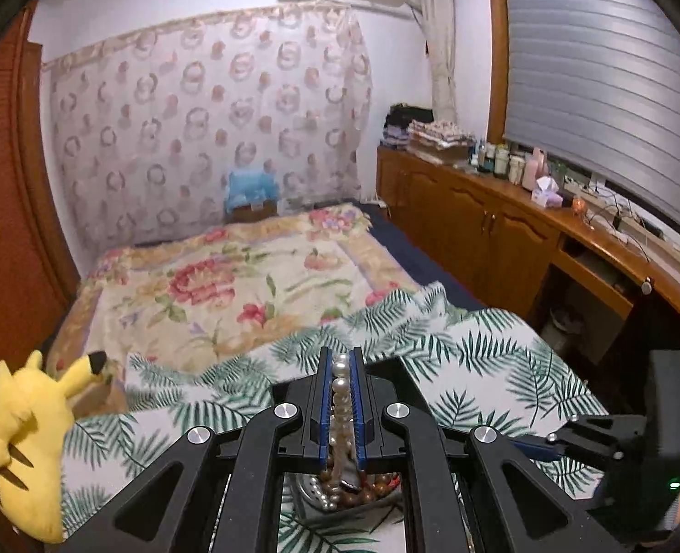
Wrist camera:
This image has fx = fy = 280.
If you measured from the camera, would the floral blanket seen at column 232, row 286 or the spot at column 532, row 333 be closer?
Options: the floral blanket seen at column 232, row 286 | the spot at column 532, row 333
the spot at column 532, row 333
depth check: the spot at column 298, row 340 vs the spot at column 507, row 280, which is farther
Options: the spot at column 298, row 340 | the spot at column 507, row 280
the spot at column 507, row 280
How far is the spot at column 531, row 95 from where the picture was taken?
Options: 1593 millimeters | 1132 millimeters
1132 millimeters
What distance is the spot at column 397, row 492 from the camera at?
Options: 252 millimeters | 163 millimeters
163 millimeters
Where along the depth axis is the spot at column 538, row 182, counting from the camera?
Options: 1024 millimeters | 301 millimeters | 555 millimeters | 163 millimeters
1024 millimeters
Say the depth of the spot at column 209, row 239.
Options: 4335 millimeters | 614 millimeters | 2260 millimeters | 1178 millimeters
1178 millimeters
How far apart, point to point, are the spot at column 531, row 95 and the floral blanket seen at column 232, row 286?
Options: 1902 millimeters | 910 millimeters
1902 millimeters
